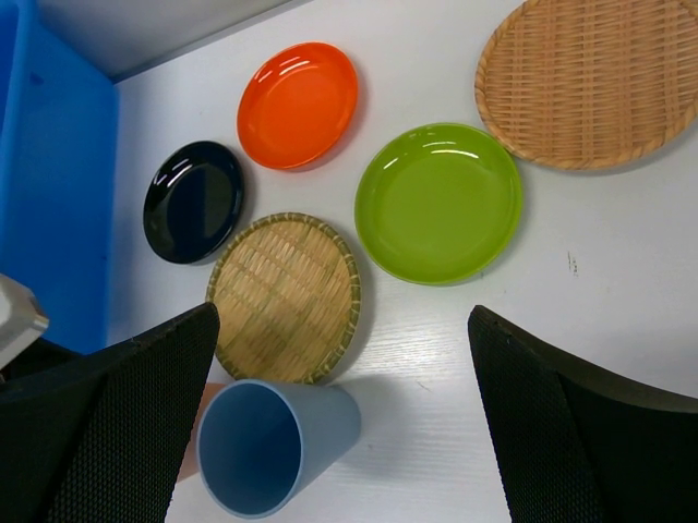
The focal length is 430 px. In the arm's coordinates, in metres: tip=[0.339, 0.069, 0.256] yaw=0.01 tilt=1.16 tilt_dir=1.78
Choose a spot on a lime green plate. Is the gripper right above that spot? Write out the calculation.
Lime green plate: at (437, 209)
Spot straight below the gripper: (468, 345)
Error right in the picture ≈ -0.019 m
Error up in the picture ≈ 0.120 m
Picture right, in the arm's axes = (cos(yaw), sin(yaw)) = (cos(0.01), sin(0.01)) = (1.000, 0.010)
Picture up, in the arm's axes = (-sin(yaw), cos(yaw)) = (-0.010, 1.000)
Move = error right · picture right + error up · picture up = -0.019 · (1.000, 0.010) + 0.120 · (-0.010, 1.000) = (-0.020, 0.120) m
Goal = tip + move = (0.339, 0.069) + (-0.020, 0.120) = (0.319, 0.189) m
Distance to move = √((-0.020)² + 0.120²) = 0.122 m
Lined up (within 0.02 m)? 0.122 ≥ 0.02, so no
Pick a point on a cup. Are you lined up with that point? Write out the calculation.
Cup: at (269, 436)
Spot straight below the gripper: (468, 345)
Error right in the picture ≈ -0.156 m
Error up in the picture ≈ -0.076 m
Picture right, in the arm's axes = (cos(yaw), sin(yaw)) = (cos(0.01), sin(0.01)) = (1.000, 0.010)
Picture up, in the arm's axes = (-sin(yaw), cos(yaw)) = (-0.010, 1.000)
Move = error right · picture right + error up · picture up = -0.156 · (1.000, 0.010) + (-0.076) · (-0.010, 1.000) = (-0.155, -0.078) m
Goal = tip + move = (0.339, 0.069) + (-0.155, -0.078) = (0.184, -0.009) m
Distance to move = √((-0.155)² + (-0.078)²) = 0.174 m
Lined up (within 0.02 m)? 0.174 ≥ 0.02, so no
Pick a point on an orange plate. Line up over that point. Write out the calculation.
Orange plate: at (299, 100)
Spot straight below the gripper: (468, 345)
Error right in the picture ≈ -0.167 m
Error up in the picture ≈ 0.269 m
Picture right, in the arm's axes = (cos(yaw), sin(yaw)) = (cos(0.01), sin(0.01)) = (1.000, 0.010)
Picture up, in the arm's axes = (-sin(yaw), cos(yaw)) = (-0.010, 1.000)
Move = error right · picture right + error up · picture up = -0.167 · (1.000, 0.010) + 0.269 · (-0.010, 1.000) = (-0.170, 0.267) m
Goal = tip + move = (0.339, 0.069) + (-0.170, 0.267) = (0.169, 0.336) m
Distance to move = √((-0.170)² + 0.267²) = 0.317 m
Lined up to begin with (within 0.02 m)? 0.317 ≥ 0.02, so no
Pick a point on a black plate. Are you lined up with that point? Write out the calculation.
Black plate: at (192, 207)
Spot straight below the gripper: (468, 345)
Error right in the picture ≈ -0.308 m
Error up in the picture ≈ 0.162 m
Picture right, in the arm's axes = (cos(yaw), sin(yaw)) = (cos(0.01), sin(0.01)) = (1.000, 0.010)
Picture up, in the arm's axes = (-sin(yaw), cos(yaw)) = (-0.010, 1.000)
Move = error right · picture right + error up · picture up = -0.308 · (1.000, 0.010) + 0.162 · (-0.010, 1.000) = (-0.310, 0.159) m
Goal = tip + move = (0.339, 0.069) + (-0.310, 0.159) = (0.029, 0.228) m
Distance to move = √((-0.310)² + 0.159²) = 0.348 m
Lined up (within 0.02 m)? 0.348 ≥ 0.02, so no
